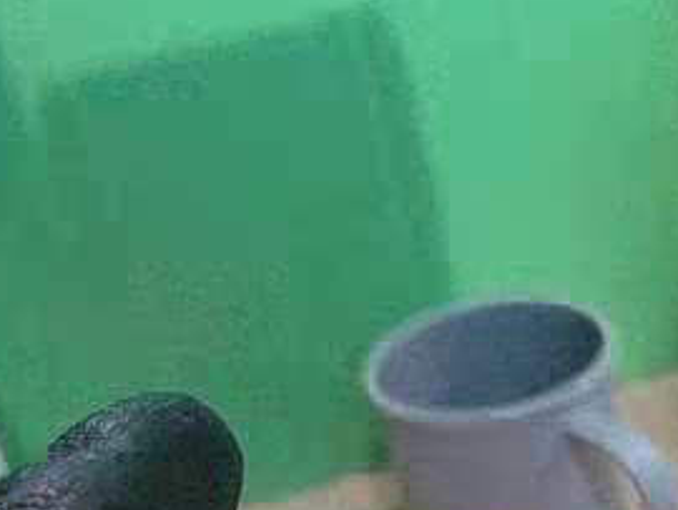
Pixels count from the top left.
**Looking at this photo, what's the depth of the point at (342, 325)?**
The point at (342, 325) sits about 41.3 cm away.

**From where the camera stands, is the point at (495, 6) or the point at (631, 491) closer?**
Going with the point at (631, 491).

**Which sits closer to the camera, the point at (676, 388) or the point at (69, 31), in this frame?**
That's the point at (69, 31).

**How far from the camera would you say the point at (109, 139) is?**
It's roughly 38.0 cm from the lens.

**Estimate depth: the point at (43, 310).**
The camera is 39.3 cm from the point at (43, 310).

**Give me the direct distance from the point at (676, 388) to the point at (342, 325).**
My estimate is 15.3 cm.

**If you measured straight from the point at (109, 139) to the point at (631, 491) with a ruler, what would you get?**
The distance is about 21.7 cm.

